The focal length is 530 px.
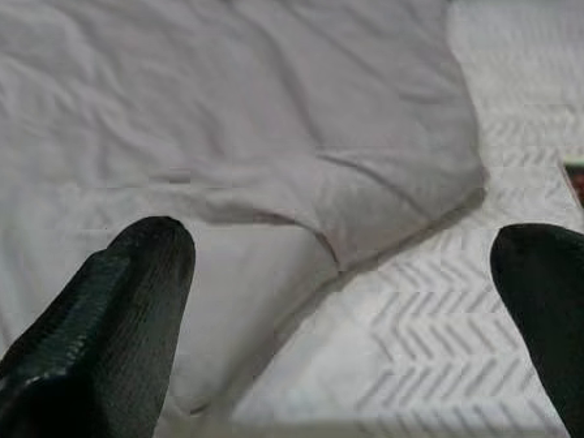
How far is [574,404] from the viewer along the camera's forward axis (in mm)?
76

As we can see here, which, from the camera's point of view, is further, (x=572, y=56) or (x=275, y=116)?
(x=572, y=56)

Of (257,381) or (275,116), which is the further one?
(275,116)

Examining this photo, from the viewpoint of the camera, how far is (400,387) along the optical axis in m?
0.401

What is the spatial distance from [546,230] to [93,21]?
3.276 feet

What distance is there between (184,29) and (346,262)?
0.638 metres

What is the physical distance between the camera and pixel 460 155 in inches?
21.87

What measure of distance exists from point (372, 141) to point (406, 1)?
45.3 centimetres

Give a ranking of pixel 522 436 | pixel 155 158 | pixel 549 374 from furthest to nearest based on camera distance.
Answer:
pixel 155 158 > pixel 522 436 > pixel 549 374

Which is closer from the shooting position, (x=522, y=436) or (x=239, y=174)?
(x=522, y=436)

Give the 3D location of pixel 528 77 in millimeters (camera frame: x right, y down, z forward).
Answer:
(347, -207, 745)

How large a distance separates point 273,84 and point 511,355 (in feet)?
1.566

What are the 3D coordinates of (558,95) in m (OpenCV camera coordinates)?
(0.368, -0.170, 0.699)

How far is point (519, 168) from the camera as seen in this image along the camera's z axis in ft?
1.896

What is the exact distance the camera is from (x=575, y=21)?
87.7 centimetres

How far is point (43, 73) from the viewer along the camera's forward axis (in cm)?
79.5

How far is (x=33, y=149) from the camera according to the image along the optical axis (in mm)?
638

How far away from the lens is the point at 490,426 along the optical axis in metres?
0.385

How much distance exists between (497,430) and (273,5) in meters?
0.800

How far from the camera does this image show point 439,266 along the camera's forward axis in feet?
1.549

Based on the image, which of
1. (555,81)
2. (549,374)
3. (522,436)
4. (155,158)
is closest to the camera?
(549,374)

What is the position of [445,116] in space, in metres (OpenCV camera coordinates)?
(0.188, -0.125, 0.631)

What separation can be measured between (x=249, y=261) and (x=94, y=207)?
0.149 metres
